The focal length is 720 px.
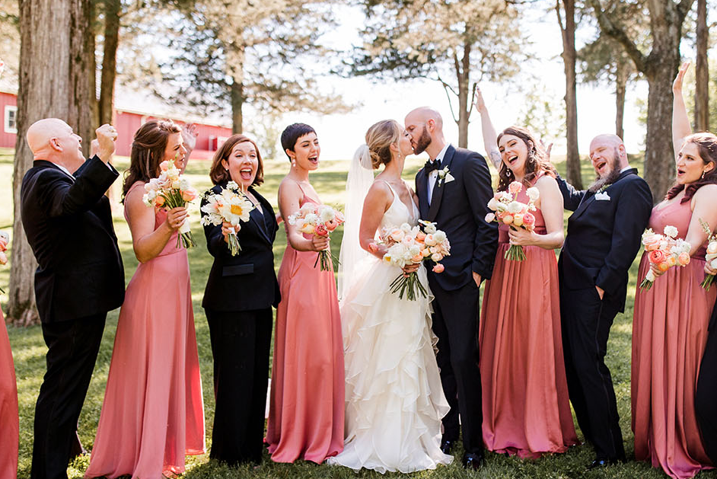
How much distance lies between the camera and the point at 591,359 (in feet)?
18.0

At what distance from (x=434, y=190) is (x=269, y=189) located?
20168 millimetres

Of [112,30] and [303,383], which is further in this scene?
[112,30]

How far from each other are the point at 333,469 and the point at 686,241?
312 cm

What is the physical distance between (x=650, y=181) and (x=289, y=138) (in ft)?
32.7

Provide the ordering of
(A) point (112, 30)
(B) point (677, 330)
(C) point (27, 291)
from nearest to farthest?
(B) point (677, 330)
(C) point (27, 291)
(A) point (112, 30)

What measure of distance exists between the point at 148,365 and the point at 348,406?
1.64m

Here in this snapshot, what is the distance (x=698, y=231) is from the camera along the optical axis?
16.8 feet

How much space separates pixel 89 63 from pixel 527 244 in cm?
1365

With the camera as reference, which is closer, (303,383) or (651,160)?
(303,383)

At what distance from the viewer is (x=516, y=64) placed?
31.4 metres

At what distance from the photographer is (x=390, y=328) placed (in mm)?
5716

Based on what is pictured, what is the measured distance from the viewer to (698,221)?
201 inches

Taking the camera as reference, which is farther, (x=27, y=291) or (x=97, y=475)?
(x=27, y=291)

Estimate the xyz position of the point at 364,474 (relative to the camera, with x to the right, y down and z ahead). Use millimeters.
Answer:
(51, 1748, 5361)

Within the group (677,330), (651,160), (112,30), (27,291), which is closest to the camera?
(677,330)

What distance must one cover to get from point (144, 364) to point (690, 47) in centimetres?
2593

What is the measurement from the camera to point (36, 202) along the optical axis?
472 cm

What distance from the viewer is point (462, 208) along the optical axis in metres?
5.54

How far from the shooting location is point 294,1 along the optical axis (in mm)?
24202

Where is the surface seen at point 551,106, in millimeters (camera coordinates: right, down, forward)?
(19240, -13200, 70845)

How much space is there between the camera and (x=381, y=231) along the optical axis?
5.49 meters

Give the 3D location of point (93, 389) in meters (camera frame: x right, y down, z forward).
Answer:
(-2.88, 1.64, 8.02)
